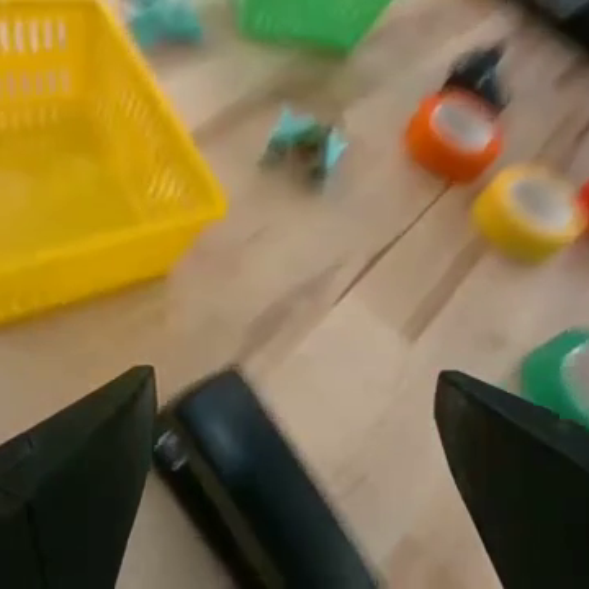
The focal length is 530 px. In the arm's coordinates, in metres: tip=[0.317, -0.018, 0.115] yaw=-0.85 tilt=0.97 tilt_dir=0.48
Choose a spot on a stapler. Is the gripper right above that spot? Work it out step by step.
Stapler: at (246, 475)
Where the gripper would land: (212, 476)
Error right in the image: about 0.011 m
Error up in the image: about 0.001 m
Image right, in the arm's axes = (cos(yaw), sin(yaw)) = (cos(-0.85), sin(-0.85)) = (0.660, -0.751)
Image up, in the arm's axes = (-sin(yaw), cos(yaw)) = (0.751, 0.660)
Move = error right * image right + error up * image up = 0.011 * (0.660, -0.751) + 0.001 * (0.751, 0.660) = (0.008, -0.008) m
New position = tip + move = (0.317, -0.018) + (0.008, -0.008) = (0.325, -0.026) m
Length of the move = sqrt(0.008^2 + (-0.008)^2) = 0.011 m
Lined up (within 0.02 m)? 0.011 < 0.02, so yes
